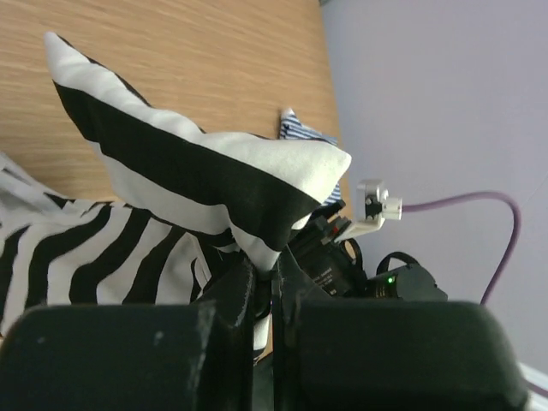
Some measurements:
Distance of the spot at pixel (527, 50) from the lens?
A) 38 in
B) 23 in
B
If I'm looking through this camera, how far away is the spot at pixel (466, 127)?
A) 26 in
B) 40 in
A
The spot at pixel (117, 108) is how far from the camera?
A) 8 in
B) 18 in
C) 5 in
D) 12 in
C
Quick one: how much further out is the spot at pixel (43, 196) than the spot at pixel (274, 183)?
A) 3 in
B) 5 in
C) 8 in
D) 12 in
C
